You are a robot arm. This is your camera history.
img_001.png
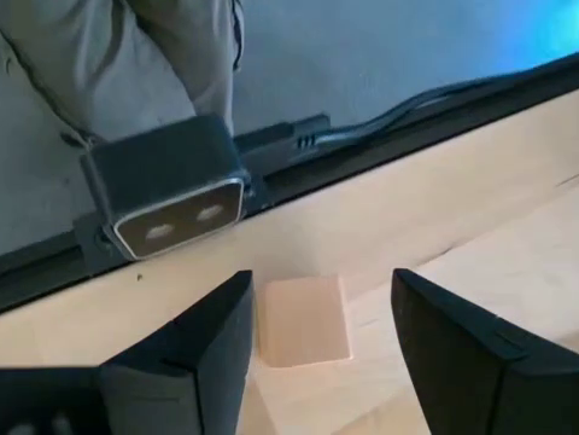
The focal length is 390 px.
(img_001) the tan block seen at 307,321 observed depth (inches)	5.5
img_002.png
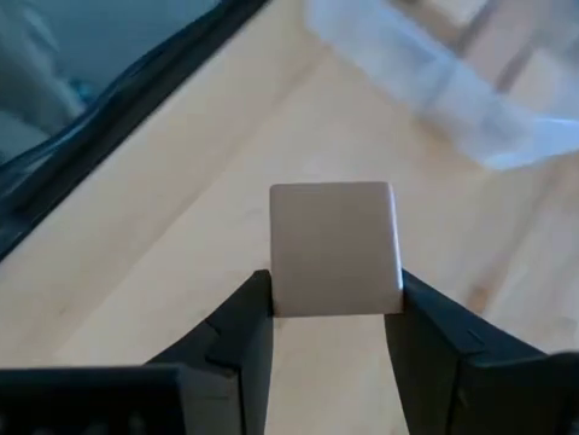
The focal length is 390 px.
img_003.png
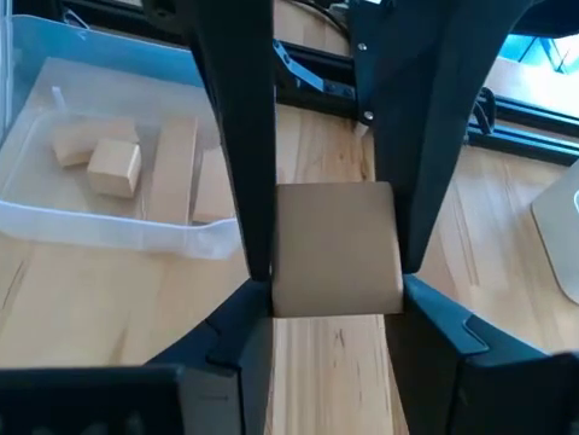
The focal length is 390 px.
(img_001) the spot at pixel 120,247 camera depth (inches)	4.9
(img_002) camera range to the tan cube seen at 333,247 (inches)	3.4
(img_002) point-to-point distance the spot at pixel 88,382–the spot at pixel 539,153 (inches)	9.9
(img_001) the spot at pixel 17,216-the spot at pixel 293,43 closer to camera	spot at pixel 17,216
